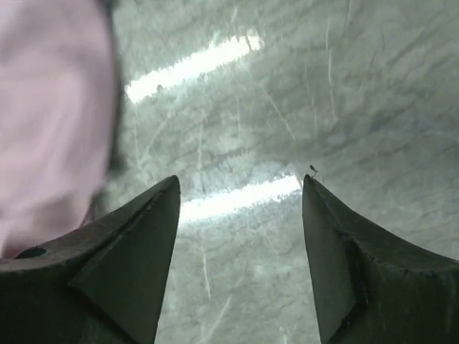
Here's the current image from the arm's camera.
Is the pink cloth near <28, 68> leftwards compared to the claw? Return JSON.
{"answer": true}

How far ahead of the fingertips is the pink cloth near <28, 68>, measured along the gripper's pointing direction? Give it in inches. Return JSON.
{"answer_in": 3.9}

